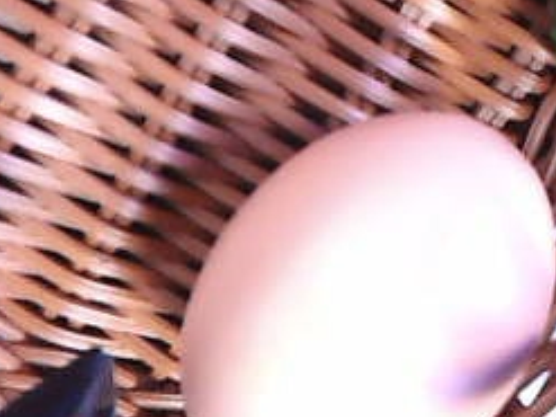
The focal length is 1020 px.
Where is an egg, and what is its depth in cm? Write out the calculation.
Pixel: (368, 309)
Edges: (238, 213), (497, 407)
Span in the image = √((497 - 238)² + (407 - 213)²) = 324 px
True span ≈ 4.3 cm
Distance = focal length × true span / span in the image = 1020 × 4.3 / 324 = 13.5 cm
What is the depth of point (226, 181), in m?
0.158
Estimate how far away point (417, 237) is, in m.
0.127
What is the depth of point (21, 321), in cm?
16.0
